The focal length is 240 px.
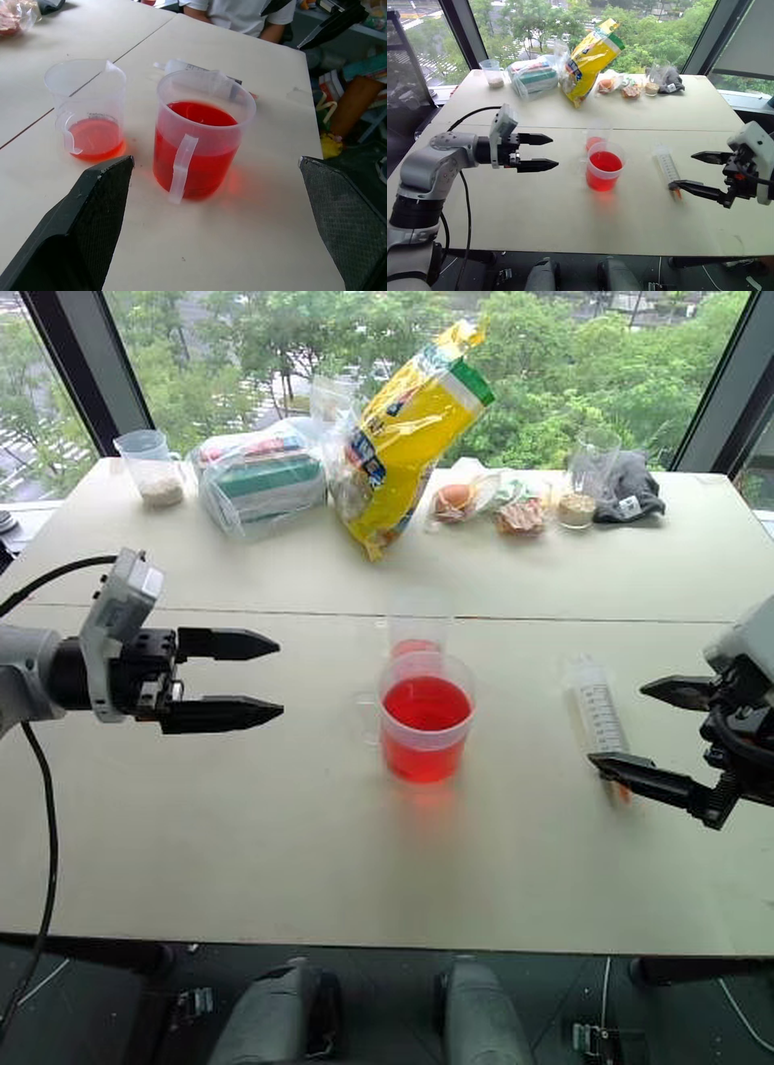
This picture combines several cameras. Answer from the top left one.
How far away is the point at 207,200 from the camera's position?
0.839ft

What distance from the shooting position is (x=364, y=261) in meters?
0.062

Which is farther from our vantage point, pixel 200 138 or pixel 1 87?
pixel 1 87

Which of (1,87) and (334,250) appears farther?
(1,87)

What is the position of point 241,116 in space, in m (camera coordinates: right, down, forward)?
(0.047, -0.030, 0.236)

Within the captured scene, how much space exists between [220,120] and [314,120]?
246 millimetres

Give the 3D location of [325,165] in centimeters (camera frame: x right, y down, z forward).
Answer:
(4.6, 0.7, 8.2)

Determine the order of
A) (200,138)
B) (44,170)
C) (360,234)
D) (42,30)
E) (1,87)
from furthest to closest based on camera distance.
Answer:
(42,30) > (1,87) > (44,170) > (200,138) > (360,234)

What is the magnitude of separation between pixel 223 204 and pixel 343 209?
19.0 centimetres

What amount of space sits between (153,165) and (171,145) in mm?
61

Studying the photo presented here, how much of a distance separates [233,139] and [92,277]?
0.527 ft

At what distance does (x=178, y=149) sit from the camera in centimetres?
18.5

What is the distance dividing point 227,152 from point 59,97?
159mm

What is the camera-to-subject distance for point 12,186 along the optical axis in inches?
8.82

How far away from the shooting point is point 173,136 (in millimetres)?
198

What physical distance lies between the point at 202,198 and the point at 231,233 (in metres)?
0.046

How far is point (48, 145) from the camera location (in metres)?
0.266

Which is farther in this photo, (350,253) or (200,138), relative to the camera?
(200,138)

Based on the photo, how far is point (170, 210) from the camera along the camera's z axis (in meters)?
0.238

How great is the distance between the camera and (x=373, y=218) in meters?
0.060

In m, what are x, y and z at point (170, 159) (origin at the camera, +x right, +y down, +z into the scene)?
(-0.021, 0.011, 0.214)

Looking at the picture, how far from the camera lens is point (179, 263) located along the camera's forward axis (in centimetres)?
20.4

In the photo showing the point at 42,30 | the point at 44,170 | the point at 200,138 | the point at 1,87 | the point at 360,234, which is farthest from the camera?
the point at 42,30
